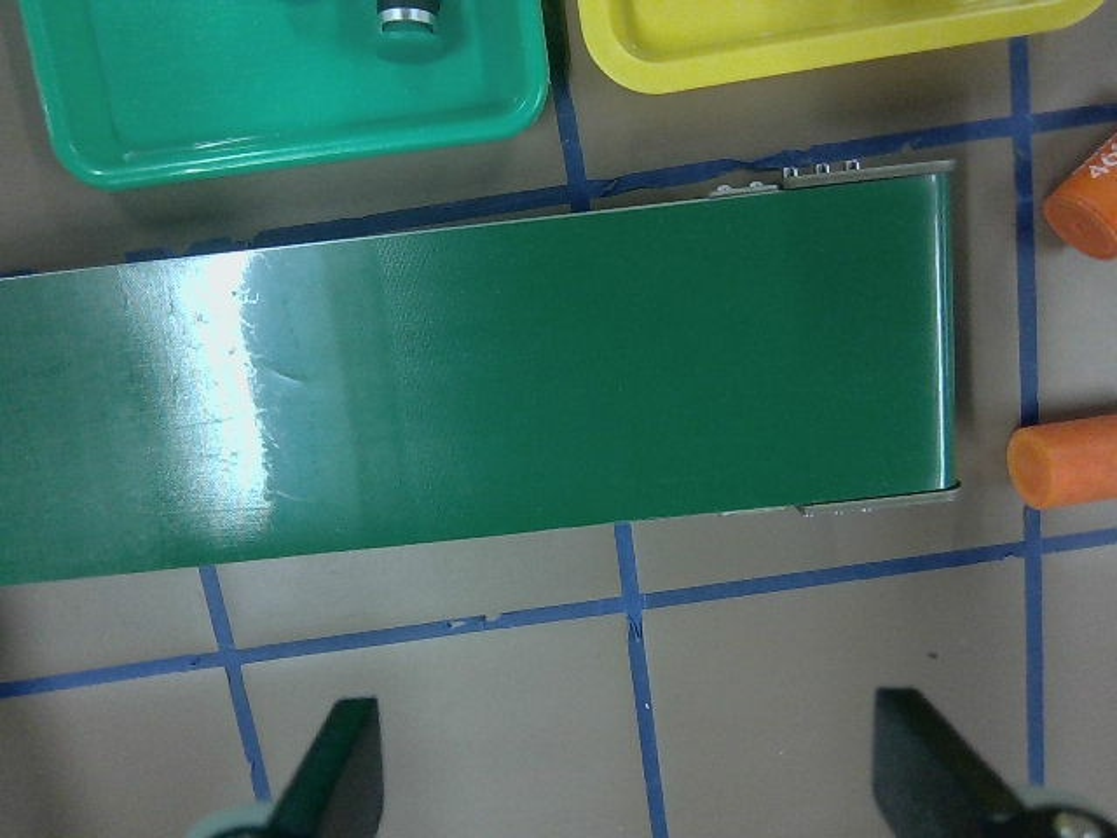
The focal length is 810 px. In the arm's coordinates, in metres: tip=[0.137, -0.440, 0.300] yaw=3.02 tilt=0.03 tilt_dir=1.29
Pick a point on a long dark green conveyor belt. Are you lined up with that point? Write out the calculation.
Long dark green conveyor belt: at (723, 353)
Spot straight below the gripper: (590, 469)
Offset right in the image ≈ 0.063 m
Offset up in the image ≈ 0.055 m
Image right, in the arm's axes = (cos(yaw), sin(yaw)) = (cos(3.02), sin(3.02)) = (-0.993, 0.121)
Image up, in the arm's axes = (-sin(yaw), cos(yaw)) = (-0.121, -0.993)
Move = offset right × image right + offset up × image up = 0.063 × (-0.993, 0.121) + 0.055 × (-0.121, -0.993) = (-0.069, -0.047) m
Target = tip + move = (0.137, -0.440) + (-0.069, -0.047) = (0.068, -0.487) m
Length of the move = √((-0.069)² + (-0.047)²) = 0.083 m
Lined up (within 0.02 m)? 0.083 ≥ 0.02, so no
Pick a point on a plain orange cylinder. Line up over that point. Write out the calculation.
Plain orange cylinder: at (1060, 461)
Spot straight below the gripper: (590, 469)
Offset right in the image ≈ 0.250 m
Offset up in the image ≈ -0.009 m
Image right, in the arm's axes = (cos(yaw), sin(yaw)) = (cos(3.02), sin(3.02)) = (-0.993, 0.121)
Image up, in the arm's axes = (-sin(yaw), cos(yaw)) = (-0.121, -0.993)
Move = offset right × image right + offset up × image up = 0.250 × (-0.993, 0.121) + (-0.009) × (-0.121, -0.993) = (-0.247, 0.039) m
Target = tip + move = (0.137, -0.440) + (-0.247, 0.039) = (-0.110, -0.401) m
Length of the move = √((-0.247)² + 0.039²) = 0.250 m
Already lined up (within 0.02 m)? 0.250 ≥ 0.02, so no
